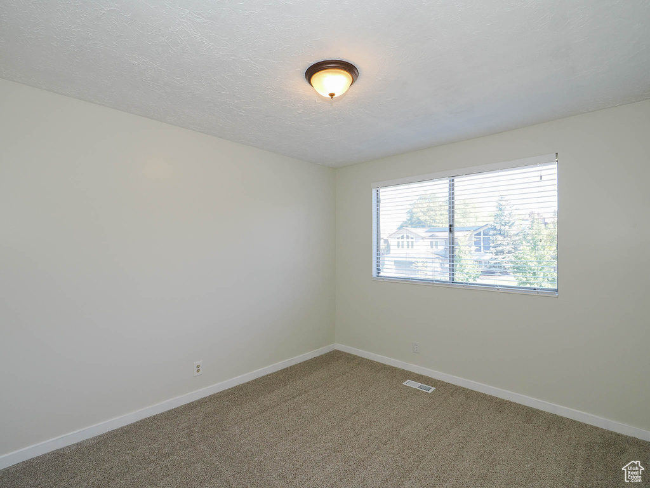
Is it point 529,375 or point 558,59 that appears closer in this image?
point 558,59

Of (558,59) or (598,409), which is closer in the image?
(558,59)

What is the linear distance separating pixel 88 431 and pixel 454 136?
4086 mm

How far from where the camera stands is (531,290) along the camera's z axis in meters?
3.13

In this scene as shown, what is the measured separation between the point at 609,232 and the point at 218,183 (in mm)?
3491

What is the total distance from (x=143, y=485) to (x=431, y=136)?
3624 mm

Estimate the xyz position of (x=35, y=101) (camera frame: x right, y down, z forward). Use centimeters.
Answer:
(-203, -100, 237)

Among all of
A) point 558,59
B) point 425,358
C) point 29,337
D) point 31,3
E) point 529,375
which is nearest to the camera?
point 31,3

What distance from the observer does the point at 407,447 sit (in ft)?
8.21

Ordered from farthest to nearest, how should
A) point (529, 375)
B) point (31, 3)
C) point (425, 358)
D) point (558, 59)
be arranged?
point (425, 358) > point (529, 375) > point (558, 59) > point (31, 3)

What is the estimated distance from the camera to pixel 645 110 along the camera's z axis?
255 cm

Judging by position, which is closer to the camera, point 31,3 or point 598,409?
point 31,3

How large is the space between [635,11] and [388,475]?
2847mm

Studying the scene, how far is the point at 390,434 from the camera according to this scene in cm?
266

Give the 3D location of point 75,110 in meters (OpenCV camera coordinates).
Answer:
(-1.88, -1.01, 2.54)

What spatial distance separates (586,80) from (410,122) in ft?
4.03

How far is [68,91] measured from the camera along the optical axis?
95.2 inches

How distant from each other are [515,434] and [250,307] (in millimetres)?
2689

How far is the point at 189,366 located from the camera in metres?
3.23

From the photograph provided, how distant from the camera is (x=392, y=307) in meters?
4.16

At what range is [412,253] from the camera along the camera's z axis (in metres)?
4.03

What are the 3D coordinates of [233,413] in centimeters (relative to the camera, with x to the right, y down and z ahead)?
(-81, 150, 299)

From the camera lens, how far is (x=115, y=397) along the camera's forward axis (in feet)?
9.03
